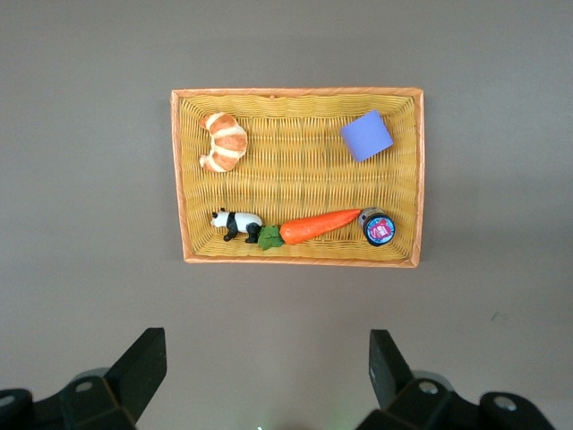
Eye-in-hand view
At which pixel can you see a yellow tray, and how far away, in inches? (177, 179), 22.2 inches
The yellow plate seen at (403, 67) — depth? Yellow plate not visible.
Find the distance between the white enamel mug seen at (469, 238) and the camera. No white enamel mug visible.
